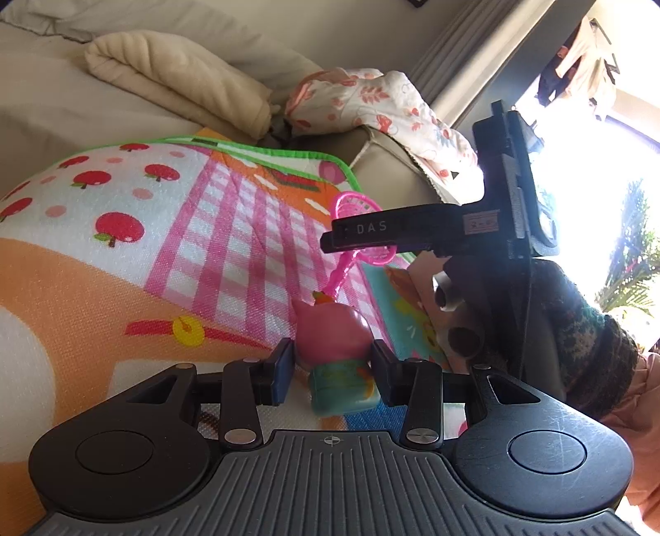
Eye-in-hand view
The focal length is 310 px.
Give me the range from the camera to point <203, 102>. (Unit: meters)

Estimated at 0.487 meters.

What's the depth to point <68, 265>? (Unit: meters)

The camera is 0.108 meters from point <68, 265>.

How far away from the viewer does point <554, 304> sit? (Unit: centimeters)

Approximately 15.7 centimeters.

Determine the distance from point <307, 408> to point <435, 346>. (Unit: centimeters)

Somewhere around 20.2 centimeters.

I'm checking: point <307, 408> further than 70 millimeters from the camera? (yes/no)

yes

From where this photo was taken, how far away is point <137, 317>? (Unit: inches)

Close to 4.7 inches.

